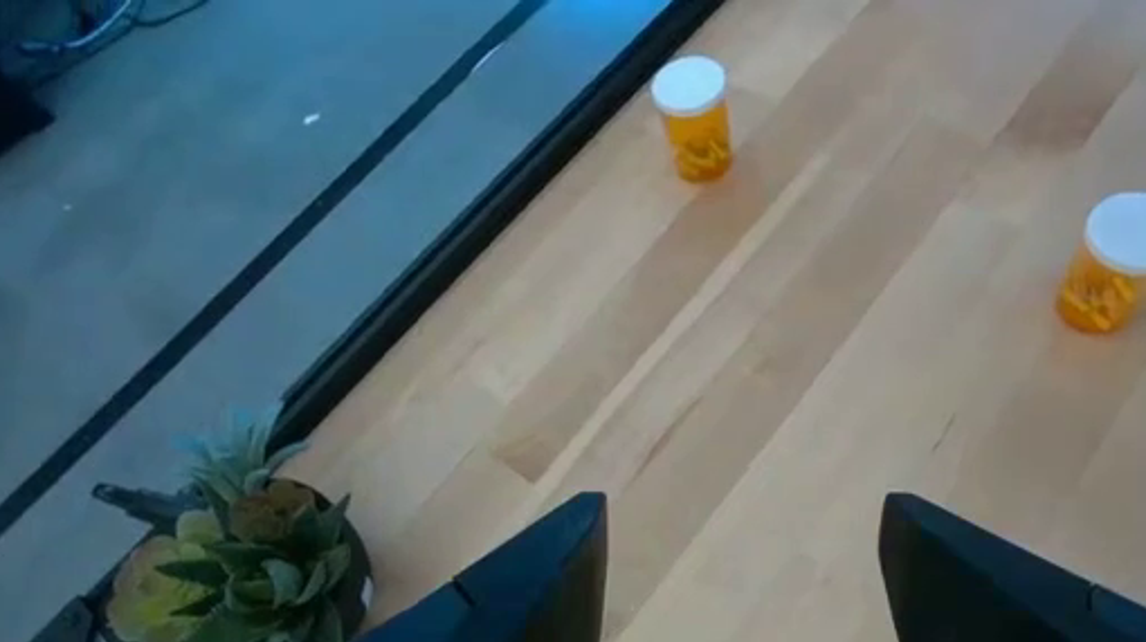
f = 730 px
A cursor meant for the orange bottle located at x=1135, y=227 was placed on the white cap located at x=686, y=88 by mistake. Which direction, as seen in this photo, corrects it: left or right? Right
If my eyes are on the orange bottle located at x=1135, y=227 and I'm where the camera is, should I glance right or left to spot the white cap located at x=686, y=88? Left
